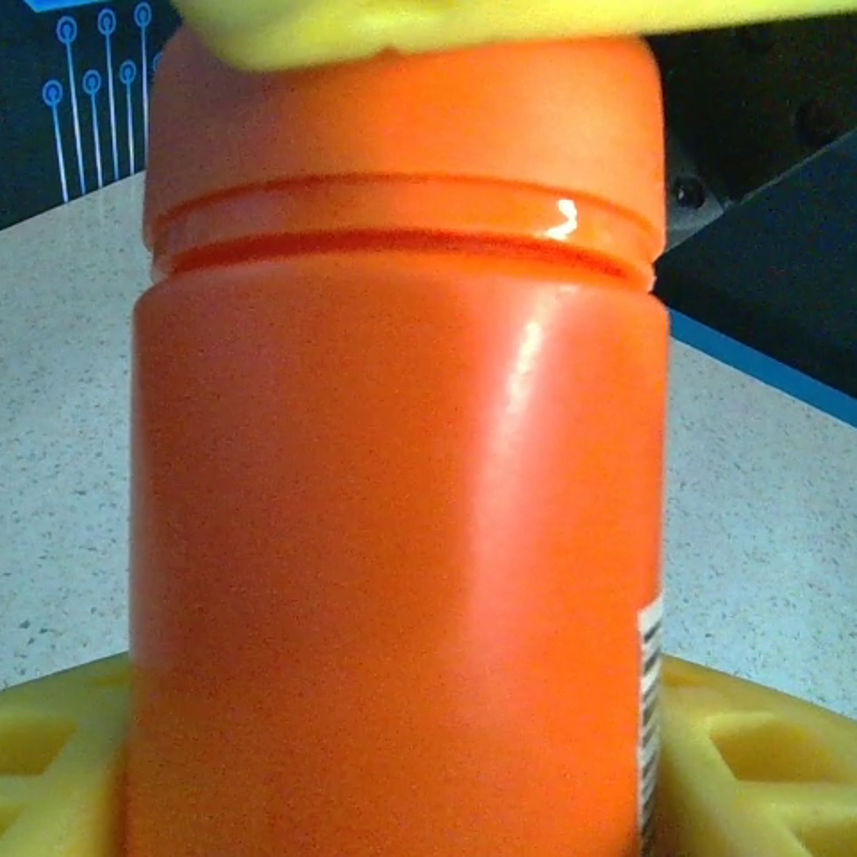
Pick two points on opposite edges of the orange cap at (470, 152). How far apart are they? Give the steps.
True size ≈ 4.2 cm
Opposite edges: (151, 149), (663, 155)
Apparent size = √((663 - 151)² + (155 - 149)²) = 512 px
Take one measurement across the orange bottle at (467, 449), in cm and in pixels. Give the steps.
True size ≈ 4.3 cm
Opposite edges: (135, 443), (661, 453)
Apparent size = √((661 - 135)² + (453 - 443)²) = 526 px
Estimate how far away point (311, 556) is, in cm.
4.8
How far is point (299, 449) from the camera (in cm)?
4.8
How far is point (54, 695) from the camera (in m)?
0.07
